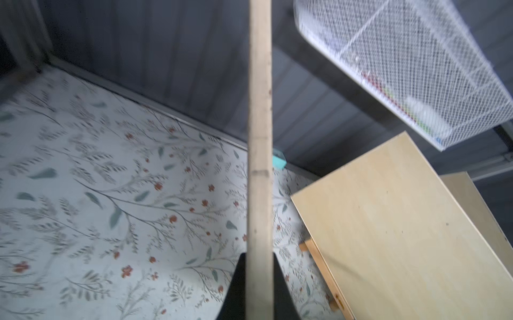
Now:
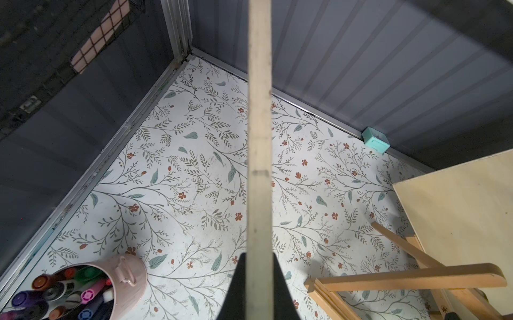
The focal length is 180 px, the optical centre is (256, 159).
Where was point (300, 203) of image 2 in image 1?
[208, 233]
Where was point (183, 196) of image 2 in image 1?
[25, 267]
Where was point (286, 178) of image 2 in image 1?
[191, 209]
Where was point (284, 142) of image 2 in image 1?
[187, 169]
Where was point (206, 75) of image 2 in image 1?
[74, 93]
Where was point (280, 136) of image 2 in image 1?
[182, 162]
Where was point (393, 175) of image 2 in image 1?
[292, 187]
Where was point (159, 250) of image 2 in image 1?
out of view
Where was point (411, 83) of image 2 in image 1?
[292, 110]
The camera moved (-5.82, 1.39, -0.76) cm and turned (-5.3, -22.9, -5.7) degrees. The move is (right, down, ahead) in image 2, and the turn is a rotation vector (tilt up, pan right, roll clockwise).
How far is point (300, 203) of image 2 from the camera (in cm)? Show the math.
In image 1: (208, 233)
Lens distortion: small
With the camera's turn undone = (208, 233) rotated by (5.3, 22.9, 5.7) degrees = (276, 211)
Parallax in x = 276 − 300 = -24 px
Pixels from centre = 276 − 256 = 20 px
Depth = (focal length × move right − pixels from centre × move ahead) ÷ parallax = (180 × (-5.82) − 20 × (-0.76)) ÷ (-24) = (-1047.6 − (-15.2)) ÷ (-24) = -1032.4 ÷ (-24) = 43.0 cm
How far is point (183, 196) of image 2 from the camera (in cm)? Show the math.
In image 1: (25, 267)
Lens distortion: small, but non-square pixels can throw off triangulation
Depth ≈ 38.5 cm
